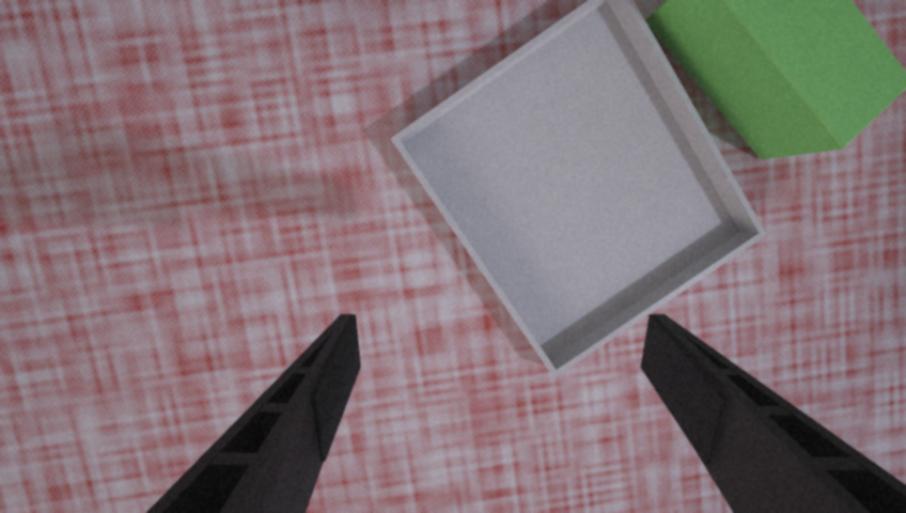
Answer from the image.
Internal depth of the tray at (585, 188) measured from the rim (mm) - 12 mm
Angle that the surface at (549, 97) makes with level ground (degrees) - 0 deg
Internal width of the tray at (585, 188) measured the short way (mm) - 114 mm
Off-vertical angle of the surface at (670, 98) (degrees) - 1 deg
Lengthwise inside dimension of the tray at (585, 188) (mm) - 127 mm
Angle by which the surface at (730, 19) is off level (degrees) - 89 deg
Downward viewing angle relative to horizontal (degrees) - 82 deg
